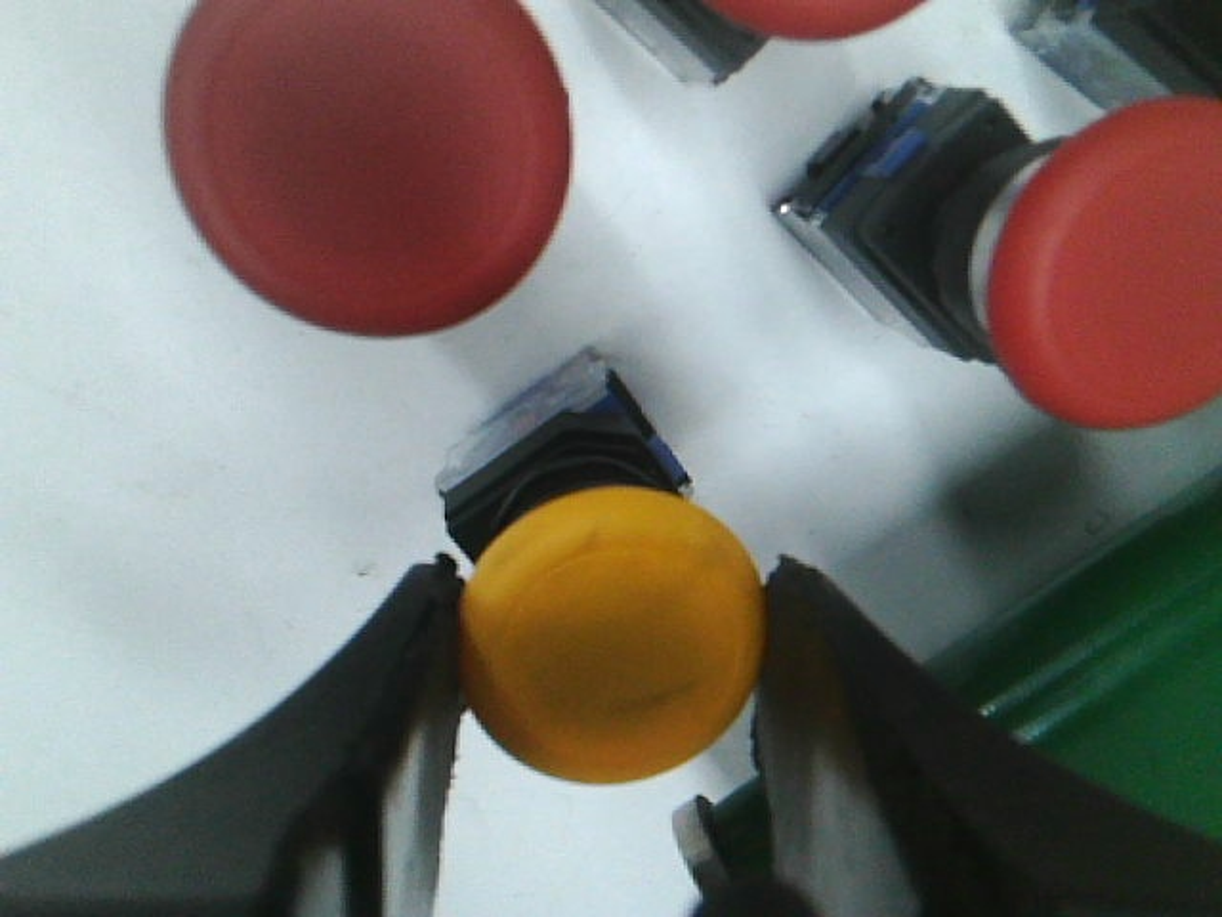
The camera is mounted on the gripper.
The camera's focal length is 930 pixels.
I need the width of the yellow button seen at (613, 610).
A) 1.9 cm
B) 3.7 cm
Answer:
B) 3.7 cm
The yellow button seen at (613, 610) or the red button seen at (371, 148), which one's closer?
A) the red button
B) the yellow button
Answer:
A) the red button
